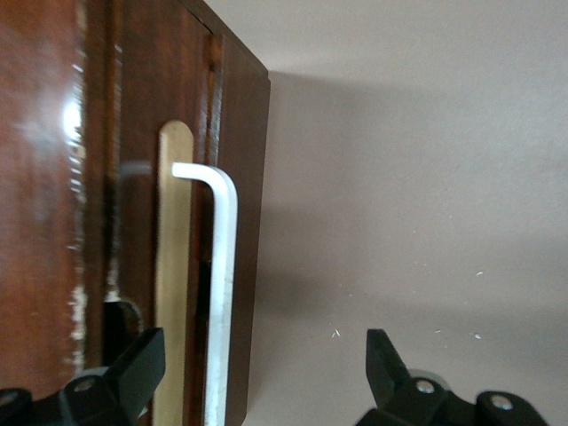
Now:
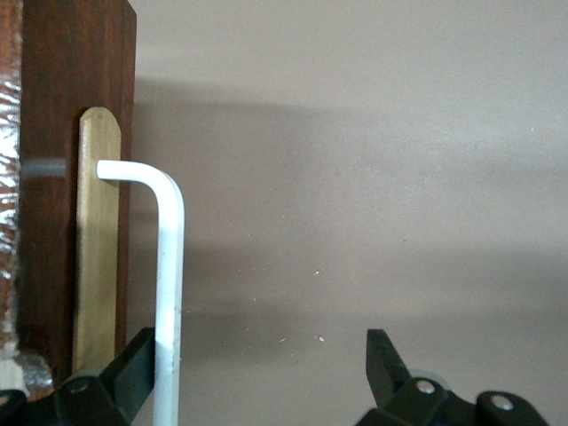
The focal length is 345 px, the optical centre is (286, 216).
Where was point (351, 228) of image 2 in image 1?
[523, 233]
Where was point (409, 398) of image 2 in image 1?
on the gripper
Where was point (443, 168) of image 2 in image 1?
out of view
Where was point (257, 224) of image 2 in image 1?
[425, 221]
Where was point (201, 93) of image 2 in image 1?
[380, 93]
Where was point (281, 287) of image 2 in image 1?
[442, 283]
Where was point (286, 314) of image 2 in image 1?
[444, 308]
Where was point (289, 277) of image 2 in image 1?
[452, 274]
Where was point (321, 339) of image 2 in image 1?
[478, 336]
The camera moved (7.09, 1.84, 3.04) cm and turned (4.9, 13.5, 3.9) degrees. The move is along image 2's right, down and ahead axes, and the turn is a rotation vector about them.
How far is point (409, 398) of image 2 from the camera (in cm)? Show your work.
Same point in image 1: it moves with the camera, so can't triangulate
Depth by eye ≈ 9.9 cm
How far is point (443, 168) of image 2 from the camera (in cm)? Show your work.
Same point in image 1: out of view, so can't triangulate
Depth by eye ≈ 27.9 cm
